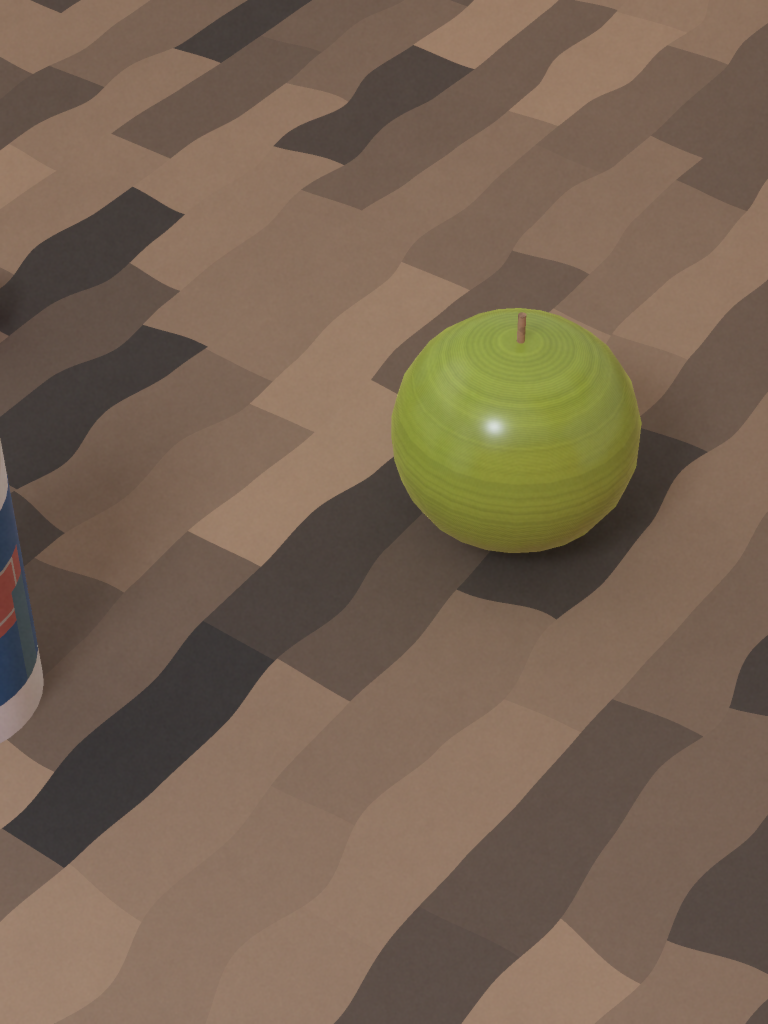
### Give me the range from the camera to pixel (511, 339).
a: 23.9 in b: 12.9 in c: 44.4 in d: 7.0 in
a

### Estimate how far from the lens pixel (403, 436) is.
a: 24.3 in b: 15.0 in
a

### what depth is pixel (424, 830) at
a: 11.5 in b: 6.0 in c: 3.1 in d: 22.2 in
d

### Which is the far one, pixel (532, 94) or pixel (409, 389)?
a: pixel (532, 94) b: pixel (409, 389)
a

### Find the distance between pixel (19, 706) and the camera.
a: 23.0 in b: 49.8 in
a

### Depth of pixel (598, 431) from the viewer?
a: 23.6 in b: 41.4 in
a

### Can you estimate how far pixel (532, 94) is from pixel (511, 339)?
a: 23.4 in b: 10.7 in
b

